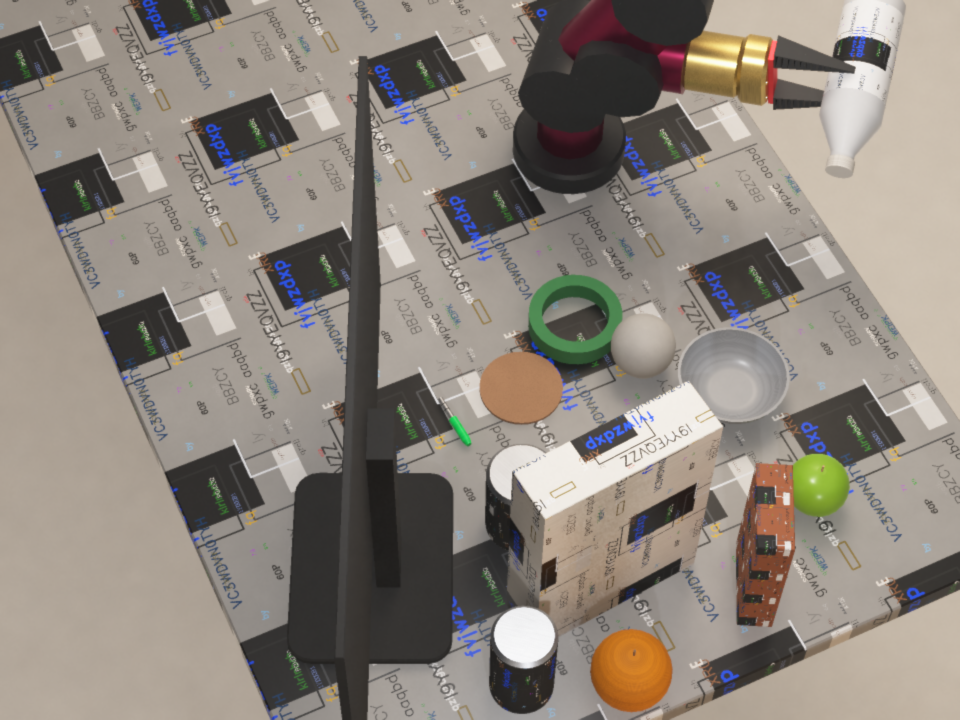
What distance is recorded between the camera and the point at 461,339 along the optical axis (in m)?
2.295

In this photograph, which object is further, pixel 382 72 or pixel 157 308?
pixel 382 72

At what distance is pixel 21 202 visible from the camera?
3184mm

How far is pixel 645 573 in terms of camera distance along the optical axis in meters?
2.091

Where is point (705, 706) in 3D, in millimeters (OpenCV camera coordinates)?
(304, 467, 2741)

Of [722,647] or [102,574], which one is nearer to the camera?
[722,647]

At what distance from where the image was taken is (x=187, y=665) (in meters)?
2.768

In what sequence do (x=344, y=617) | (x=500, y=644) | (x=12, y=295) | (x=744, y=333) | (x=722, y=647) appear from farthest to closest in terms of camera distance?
(x=12, y=295)
(x=744, y=333)
(x=722, y=647)
(x=500, y=644)
(x=344, y=617)

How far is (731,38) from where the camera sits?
2.214 m

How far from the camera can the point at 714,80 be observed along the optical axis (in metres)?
2.211

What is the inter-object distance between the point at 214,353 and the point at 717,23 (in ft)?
4.664

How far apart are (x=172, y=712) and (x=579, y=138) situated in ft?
3.198

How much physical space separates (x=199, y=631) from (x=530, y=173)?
0.841 meters

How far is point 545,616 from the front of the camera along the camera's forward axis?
1978mm

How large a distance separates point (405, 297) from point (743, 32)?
50.06 inches

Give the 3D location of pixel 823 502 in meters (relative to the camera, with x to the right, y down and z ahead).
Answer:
(0.360, 0.149, 2.133)

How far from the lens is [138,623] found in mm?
2801
